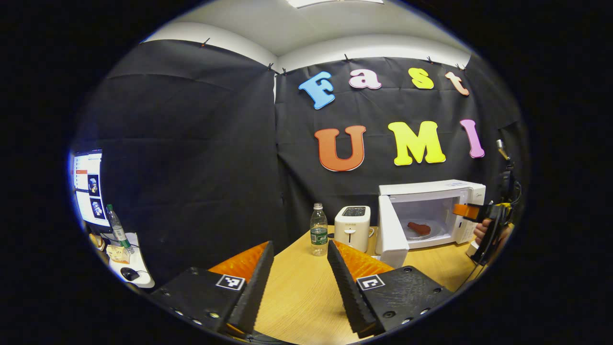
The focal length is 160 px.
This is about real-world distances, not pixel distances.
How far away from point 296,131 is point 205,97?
2.089 feet

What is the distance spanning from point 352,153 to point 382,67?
32.95 inches

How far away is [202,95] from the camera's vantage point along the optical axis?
607 mm

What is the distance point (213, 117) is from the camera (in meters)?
0.674

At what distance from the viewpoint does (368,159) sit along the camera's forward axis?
82.0 cm

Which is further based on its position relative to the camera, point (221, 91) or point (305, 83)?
point (305, 83)

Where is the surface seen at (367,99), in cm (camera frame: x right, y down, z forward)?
(41.1, -55.0, 83.4)

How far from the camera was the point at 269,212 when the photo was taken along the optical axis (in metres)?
0.881

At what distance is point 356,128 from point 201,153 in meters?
0.872

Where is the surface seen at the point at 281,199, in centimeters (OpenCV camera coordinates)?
(-14.3, 18.8, 95.4)

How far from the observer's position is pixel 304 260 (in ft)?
1.423

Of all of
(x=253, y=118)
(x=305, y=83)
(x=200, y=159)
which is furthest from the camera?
(x=305, y=83)

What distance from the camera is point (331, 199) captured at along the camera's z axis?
885mm

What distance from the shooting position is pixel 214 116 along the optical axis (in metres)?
0.682

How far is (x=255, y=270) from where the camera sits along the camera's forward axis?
80 mm

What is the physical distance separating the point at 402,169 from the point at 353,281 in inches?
33.90

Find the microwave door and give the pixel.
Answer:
[391, 233]

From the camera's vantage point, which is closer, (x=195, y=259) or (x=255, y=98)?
(x=195, y=259)
